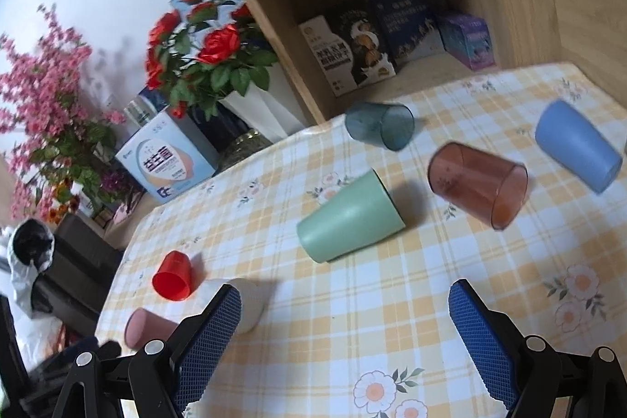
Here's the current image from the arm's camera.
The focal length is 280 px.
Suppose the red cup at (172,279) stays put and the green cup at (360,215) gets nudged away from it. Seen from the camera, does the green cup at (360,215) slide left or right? right
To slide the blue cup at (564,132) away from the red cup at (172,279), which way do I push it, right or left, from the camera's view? right
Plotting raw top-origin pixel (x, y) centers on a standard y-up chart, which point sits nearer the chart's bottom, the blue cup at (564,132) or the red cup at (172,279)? the blue cup
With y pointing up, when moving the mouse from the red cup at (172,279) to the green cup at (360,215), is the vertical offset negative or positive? positive
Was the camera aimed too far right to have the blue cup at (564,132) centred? no
